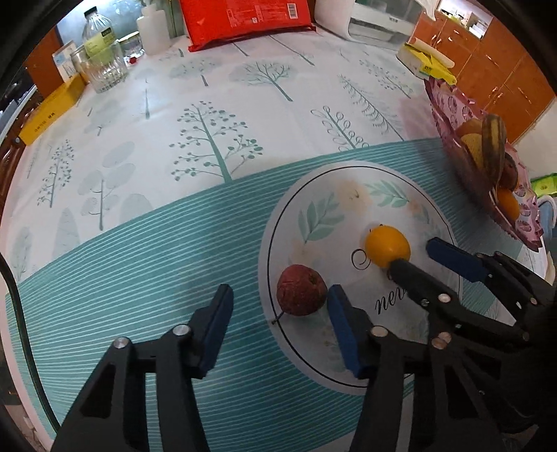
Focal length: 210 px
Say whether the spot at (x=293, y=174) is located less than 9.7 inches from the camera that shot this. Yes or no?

yes

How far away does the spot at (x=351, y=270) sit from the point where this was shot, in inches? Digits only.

6.0

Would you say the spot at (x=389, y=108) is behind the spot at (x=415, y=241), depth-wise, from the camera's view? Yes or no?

yes

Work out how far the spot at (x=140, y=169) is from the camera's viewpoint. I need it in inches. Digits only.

6.6

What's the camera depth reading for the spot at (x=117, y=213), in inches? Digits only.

6.0

